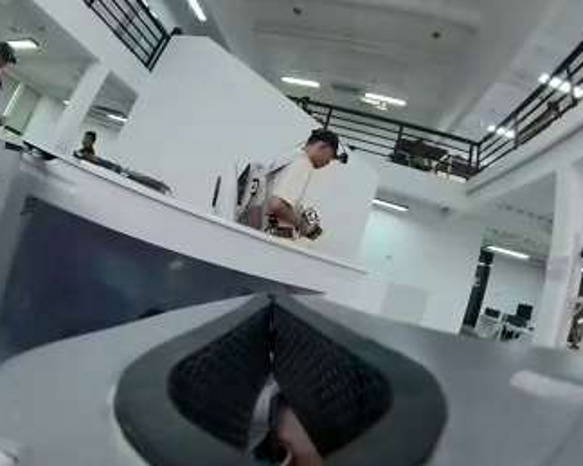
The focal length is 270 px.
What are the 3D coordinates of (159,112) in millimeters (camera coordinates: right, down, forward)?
(-1954, -1702, 3434)

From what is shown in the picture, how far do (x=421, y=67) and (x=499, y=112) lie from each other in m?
2.037

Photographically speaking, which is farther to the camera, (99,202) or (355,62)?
(355,62)

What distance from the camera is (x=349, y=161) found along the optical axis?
309.4 centimetres

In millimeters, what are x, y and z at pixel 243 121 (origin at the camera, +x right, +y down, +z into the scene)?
(-608, -1404, 3205)

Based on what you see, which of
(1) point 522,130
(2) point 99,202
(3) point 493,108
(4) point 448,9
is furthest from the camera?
(3) point 493,108

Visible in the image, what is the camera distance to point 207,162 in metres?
3.234

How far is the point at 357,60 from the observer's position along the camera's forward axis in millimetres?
5518

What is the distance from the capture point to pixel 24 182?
5.34 inches

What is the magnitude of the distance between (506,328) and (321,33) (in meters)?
8.682

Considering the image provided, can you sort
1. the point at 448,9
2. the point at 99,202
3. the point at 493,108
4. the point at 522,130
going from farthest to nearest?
1. the point at 493,108
2. the point at 448,9
3. the point at 522,130
4. the point at 99,202

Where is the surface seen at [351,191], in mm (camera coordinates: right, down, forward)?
(701, -464, 3093)

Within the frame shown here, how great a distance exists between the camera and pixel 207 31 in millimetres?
4653

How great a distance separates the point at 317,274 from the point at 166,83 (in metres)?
4.381

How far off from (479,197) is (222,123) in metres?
4.070

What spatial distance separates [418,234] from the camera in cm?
530.8

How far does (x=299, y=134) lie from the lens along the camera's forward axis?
3.097 metres

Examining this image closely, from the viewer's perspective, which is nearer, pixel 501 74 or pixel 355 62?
pixel 501 74

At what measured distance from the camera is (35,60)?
9.331 feet

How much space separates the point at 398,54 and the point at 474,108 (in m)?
2.097

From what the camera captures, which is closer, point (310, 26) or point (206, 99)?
point (206, 99)

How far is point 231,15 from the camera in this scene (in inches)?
178.96

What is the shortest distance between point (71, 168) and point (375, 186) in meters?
3.260
